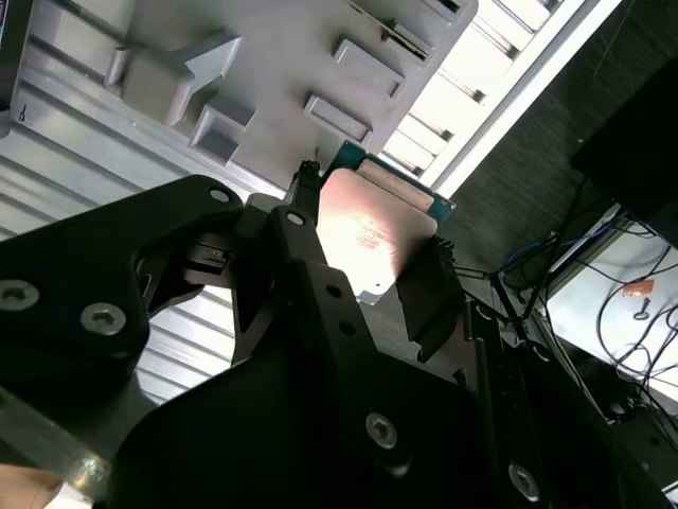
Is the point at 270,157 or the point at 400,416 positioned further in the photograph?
the point at 270,157

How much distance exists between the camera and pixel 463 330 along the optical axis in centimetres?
11.0

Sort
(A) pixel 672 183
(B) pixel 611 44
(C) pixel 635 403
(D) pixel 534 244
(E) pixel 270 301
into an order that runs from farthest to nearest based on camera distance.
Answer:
1. (C) pixel 635 403
2. (D) pixel 534 244
3. (B) pixel 611 44
4. (A) pixel 672 183
5. (E) pixel 270 301

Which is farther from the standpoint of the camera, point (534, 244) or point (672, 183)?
point (534, 244)

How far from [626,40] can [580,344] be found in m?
0.962

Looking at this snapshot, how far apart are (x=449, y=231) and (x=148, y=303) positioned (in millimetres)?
1379

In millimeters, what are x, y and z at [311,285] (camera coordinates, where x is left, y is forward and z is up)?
(5, 84, -7)

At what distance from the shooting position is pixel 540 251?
1330mm

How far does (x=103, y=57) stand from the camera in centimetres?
33.5

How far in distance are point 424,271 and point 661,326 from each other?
1687mm

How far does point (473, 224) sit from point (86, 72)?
123.3cm

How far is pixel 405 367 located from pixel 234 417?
38 millimetres

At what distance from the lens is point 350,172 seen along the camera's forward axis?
13.4 cm

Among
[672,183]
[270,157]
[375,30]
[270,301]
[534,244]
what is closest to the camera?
[270,301]

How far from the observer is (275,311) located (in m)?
0.090

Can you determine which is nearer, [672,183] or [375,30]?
[375,30]

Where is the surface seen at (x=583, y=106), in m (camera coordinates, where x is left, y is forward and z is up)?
(-0.687, 1.163, 0.408)

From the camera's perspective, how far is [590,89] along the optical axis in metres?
1.137

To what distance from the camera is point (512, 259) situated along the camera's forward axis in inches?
56.70

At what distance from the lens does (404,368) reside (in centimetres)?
8.5

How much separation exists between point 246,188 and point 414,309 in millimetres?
288

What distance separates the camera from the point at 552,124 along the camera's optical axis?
46.98 inches

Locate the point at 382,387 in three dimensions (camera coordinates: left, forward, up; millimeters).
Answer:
(-8, 69, -22)
